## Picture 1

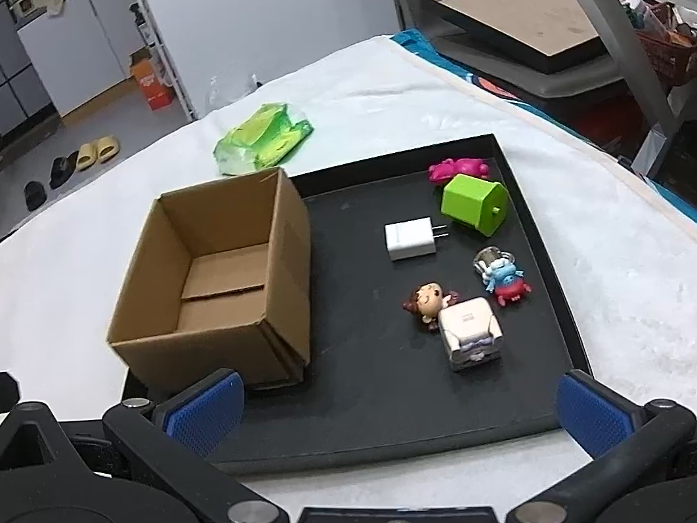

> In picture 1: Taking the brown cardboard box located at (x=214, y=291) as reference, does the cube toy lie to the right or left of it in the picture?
right
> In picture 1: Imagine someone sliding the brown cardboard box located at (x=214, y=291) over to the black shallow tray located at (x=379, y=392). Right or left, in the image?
right
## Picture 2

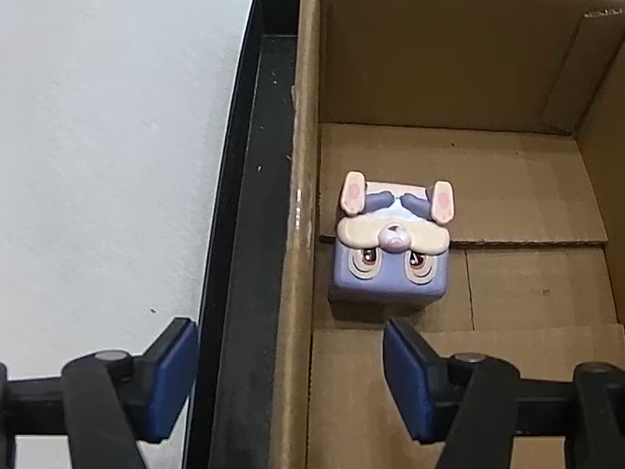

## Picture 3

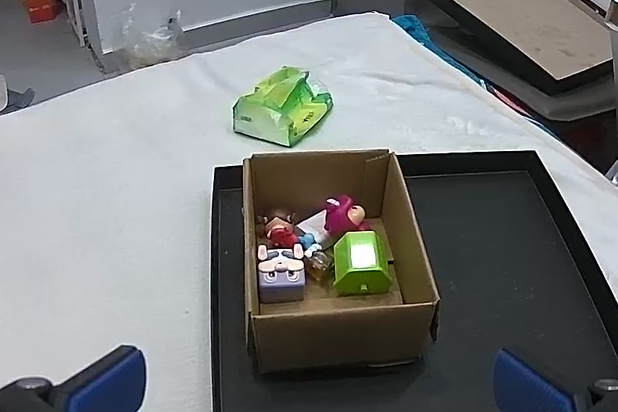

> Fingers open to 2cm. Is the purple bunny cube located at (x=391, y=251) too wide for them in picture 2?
yes
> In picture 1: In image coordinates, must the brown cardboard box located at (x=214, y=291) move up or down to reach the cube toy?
up
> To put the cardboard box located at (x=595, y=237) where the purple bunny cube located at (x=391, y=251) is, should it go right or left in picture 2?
left
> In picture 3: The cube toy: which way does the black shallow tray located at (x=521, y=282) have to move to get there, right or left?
left
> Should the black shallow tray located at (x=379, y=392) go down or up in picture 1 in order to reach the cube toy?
up
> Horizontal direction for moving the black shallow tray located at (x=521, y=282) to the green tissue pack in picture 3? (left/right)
left
